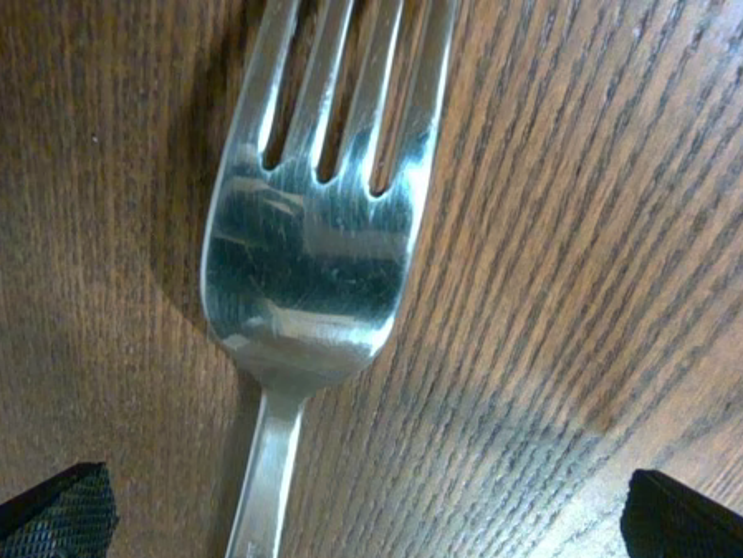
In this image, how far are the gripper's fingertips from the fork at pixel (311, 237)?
It's 4.6 cm.
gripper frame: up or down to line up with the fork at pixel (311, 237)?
You'd move up.
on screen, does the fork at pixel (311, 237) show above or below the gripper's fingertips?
The fork at pixel (311, 237) appears above the gripper's fingertips in the shot.
